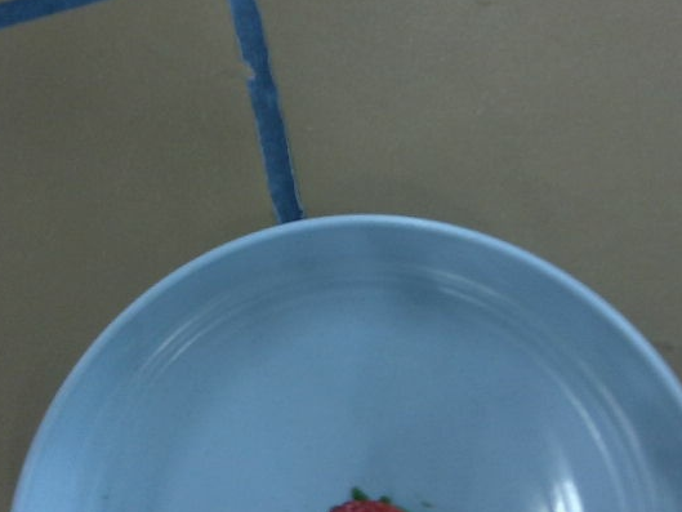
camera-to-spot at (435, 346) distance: 185 mm
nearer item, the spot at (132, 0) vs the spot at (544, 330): the spot at (544, 330)
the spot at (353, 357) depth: 187 mm
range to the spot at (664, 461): 169 mm
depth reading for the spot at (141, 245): 201 mm
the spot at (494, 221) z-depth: 192 mm
